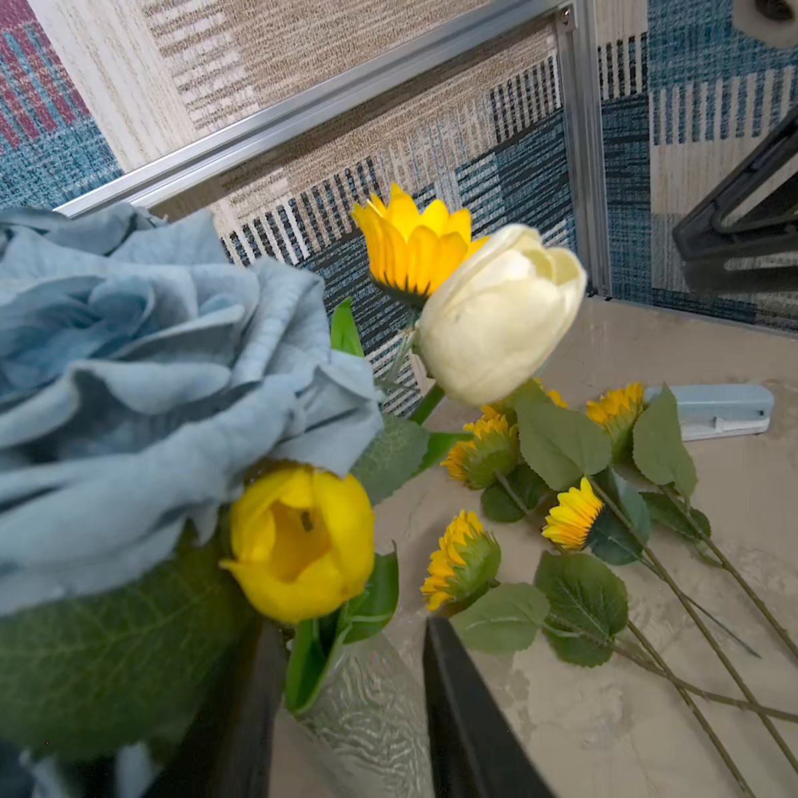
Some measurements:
Query: Does the white tulip measure wider than 0.08 metres across? Yes or no?
Result: no
Query: the white tulip or the sunflower stem at <678, 500> nearer to camera
Tell me briefly.
Result: Going with the white tulip.
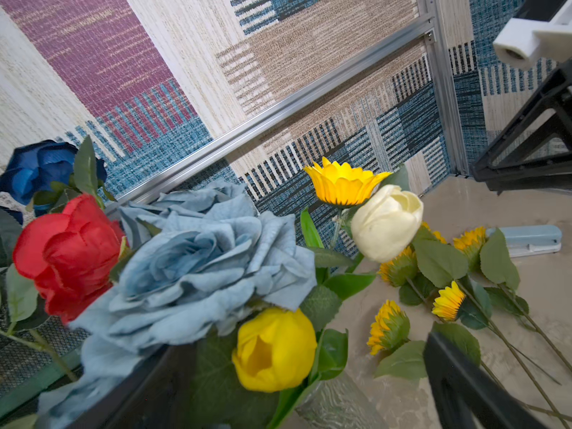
Query: the sunflower stem at <571, 368> or the white tulip nearer to camera
Tell me briefly.
Result: Going with the white tulip.
